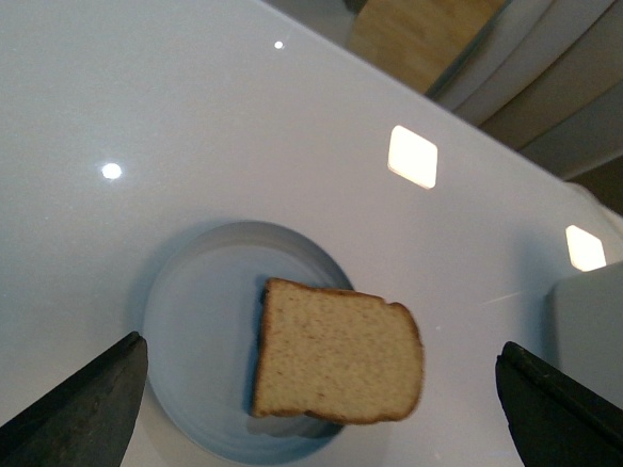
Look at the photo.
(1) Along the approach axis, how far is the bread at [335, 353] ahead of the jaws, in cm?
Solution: 18.9 centimeters
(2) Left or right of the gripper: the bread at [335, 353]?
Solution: Right
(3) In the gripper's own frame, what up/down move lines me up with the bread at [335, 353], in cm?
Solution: Down by 17.2 centimeters
